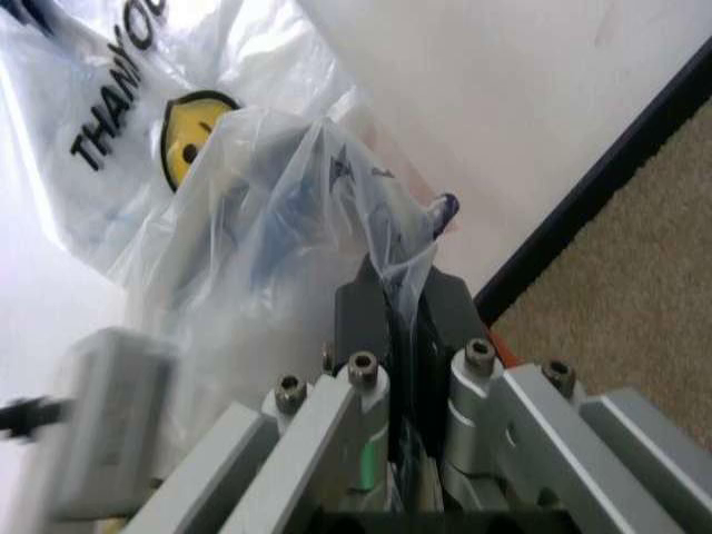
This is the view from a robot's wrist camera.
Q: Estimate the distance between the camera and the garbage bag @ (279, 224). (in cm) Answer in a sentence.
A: The scene depth at the garbage bag @ (279, 224) is 14.9cm.
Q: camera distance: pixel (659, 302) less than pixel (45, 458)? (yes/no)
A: No.
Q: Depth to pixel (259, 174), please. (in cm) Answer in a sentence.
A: The camera sees pixel (259, 174) at a depth of 16.2cm.
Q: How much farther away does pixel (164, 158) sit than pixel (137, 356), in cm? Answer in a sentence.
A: The extra depth of pixel (164, 158) over pixel (137, 356) is 23.2cm.
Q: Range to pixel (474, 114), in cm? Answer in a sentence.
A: Measured from the camera, pixel (474, 114) is 38.5cm away.
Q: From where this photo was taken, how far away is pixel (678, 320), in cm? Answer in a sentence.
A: From the viewpoint of this photo, pixel (678, 320) is 36.7cm away.
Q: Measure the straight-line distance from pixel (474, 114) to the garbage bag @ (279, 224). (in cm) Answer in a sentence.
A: distance from pixel (474, 114) to the garbage bag @ (279, 224) is roughly 30.6cm
